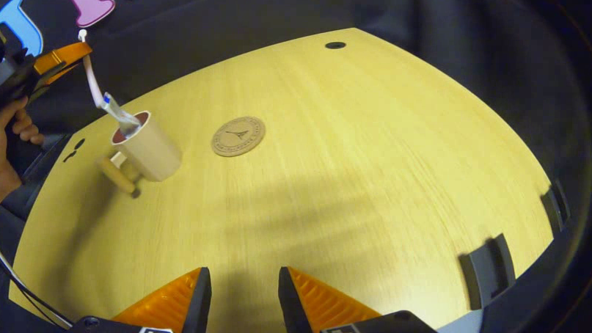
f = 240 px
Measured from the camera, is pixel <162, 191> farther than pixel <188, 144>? No.
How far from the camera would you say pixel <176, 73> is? 0.571 m.
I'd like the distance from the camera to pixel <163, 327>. 0.065 m.
